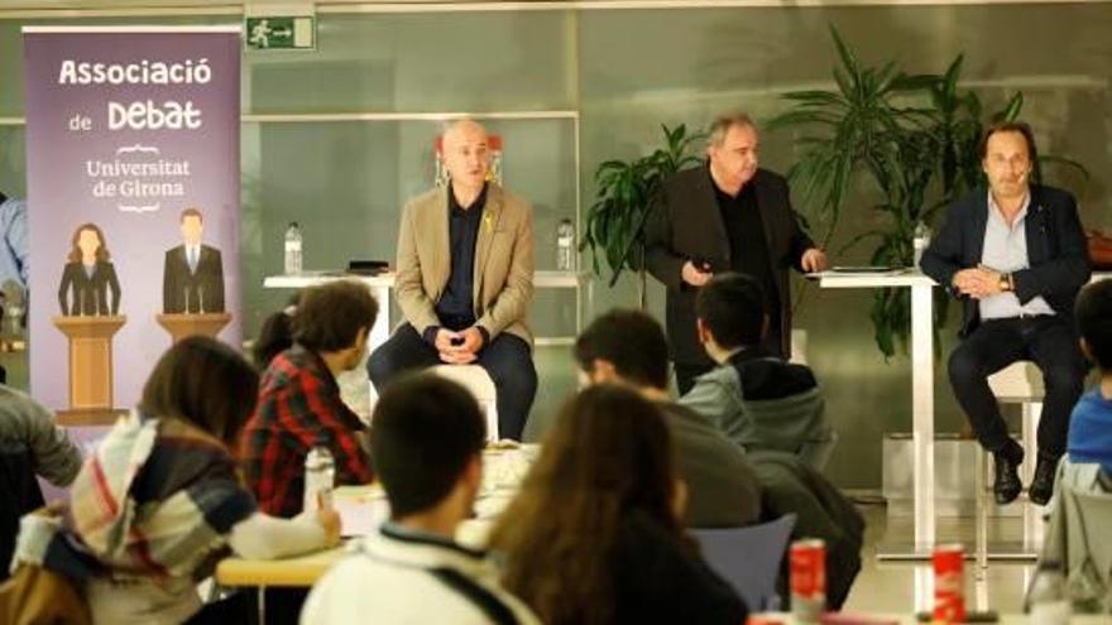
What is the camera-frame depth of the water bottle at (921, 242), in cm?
1320.2
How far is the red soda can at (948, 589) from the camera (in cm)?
550.2
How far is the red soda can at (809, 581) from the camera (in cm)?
541.7
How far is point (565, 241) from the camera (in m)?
14.757
